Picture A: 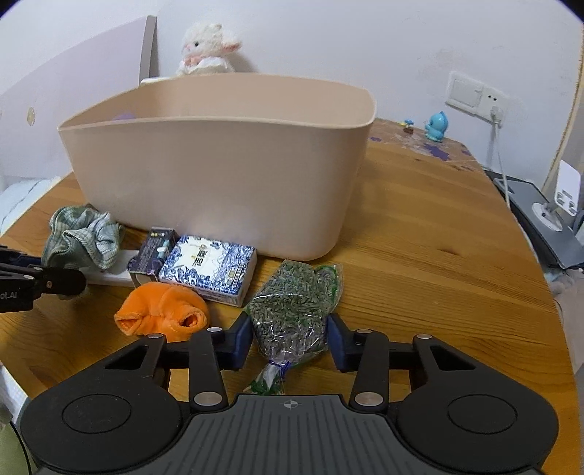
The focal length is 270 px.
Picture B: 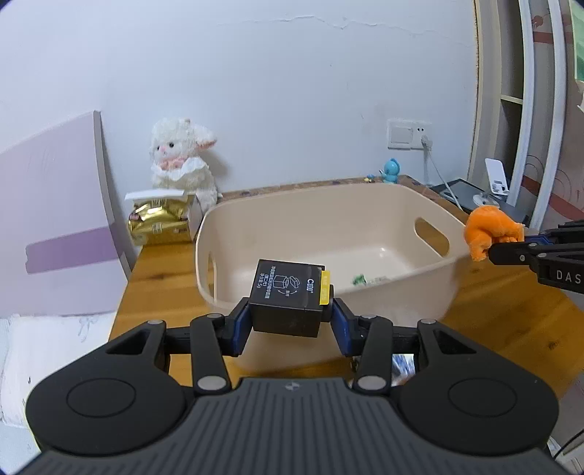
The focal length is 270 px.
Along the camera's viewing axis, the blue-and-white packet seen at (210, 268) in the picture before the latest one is 187 mm out.
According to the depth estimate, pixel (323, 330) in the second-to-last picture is 132 mm from the camera.
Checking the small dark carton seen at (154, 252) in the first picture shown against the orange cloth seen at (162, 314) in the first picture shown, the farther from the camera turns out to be the small dark carton.
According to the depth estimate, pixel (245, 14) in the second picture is 490 mm from the camera.
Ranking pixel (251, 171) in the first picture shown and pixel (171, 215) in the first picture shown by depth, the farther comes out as pixel (171, 215) in the first picture shown.
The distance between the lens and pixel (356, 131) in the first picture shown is 141 mm.
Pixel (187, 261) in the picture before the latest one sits 190 mm from the camera.
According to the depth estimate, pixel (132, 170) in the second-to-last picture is 174 mm from the camera.
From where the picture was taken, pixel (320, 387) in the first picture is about 154 mm away.
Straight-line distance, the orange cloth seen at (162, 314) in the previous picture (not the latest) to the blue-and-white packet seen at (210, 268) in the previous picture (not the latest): 48 mm.
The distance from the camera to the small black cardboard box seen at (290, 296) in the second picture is 134 mm.
